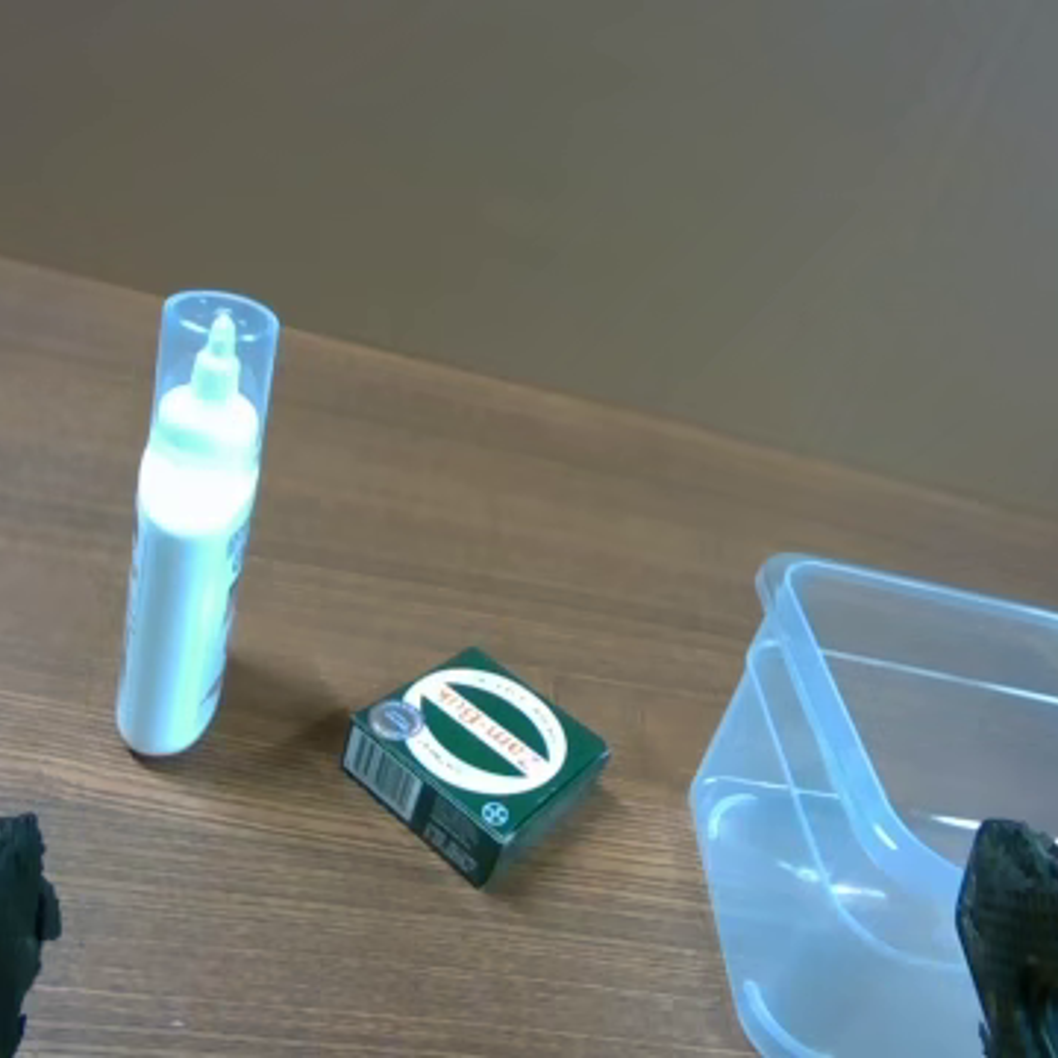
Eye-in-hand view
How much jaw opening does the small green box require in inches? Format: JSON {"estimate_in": 2.6}
